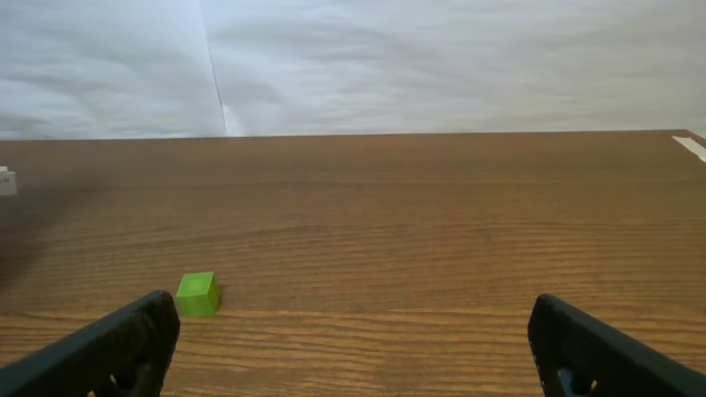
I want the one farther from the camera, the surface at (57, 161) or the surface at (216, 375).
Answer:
the surface at (57, 161)
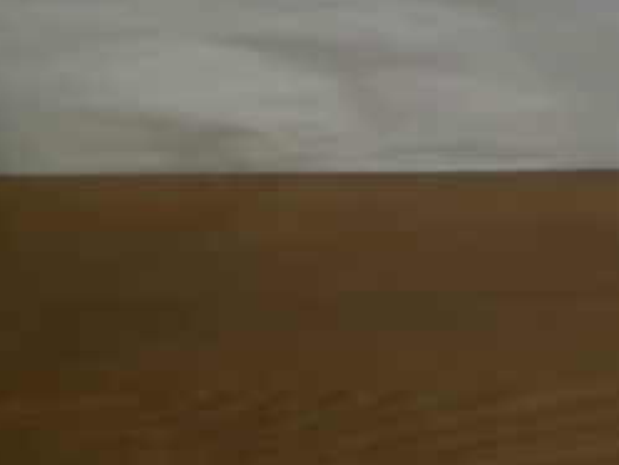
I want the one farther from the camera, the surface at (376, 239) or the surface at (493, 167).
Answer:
the surface at (493, 167)
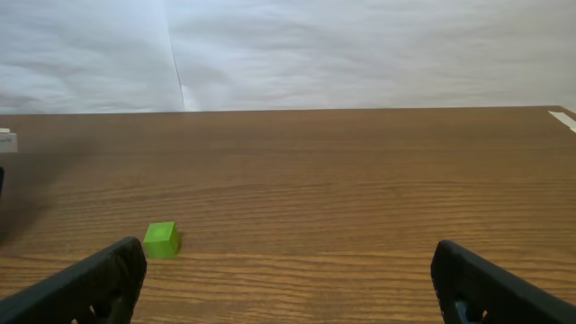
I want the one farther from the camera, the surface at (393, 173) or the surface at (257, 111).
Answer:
the surface at (257, 111)
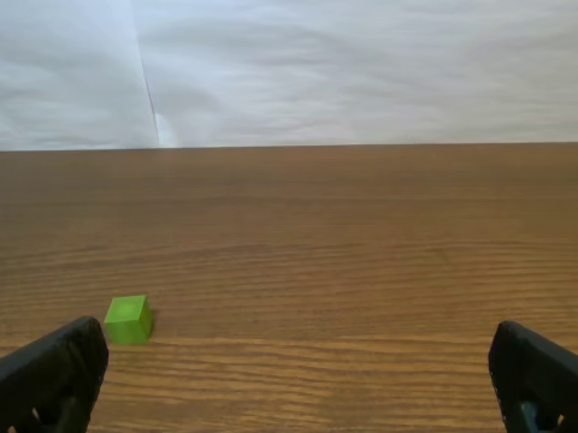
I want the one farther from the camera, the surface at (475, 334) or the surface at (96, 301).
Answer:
the surface at (96, 301)
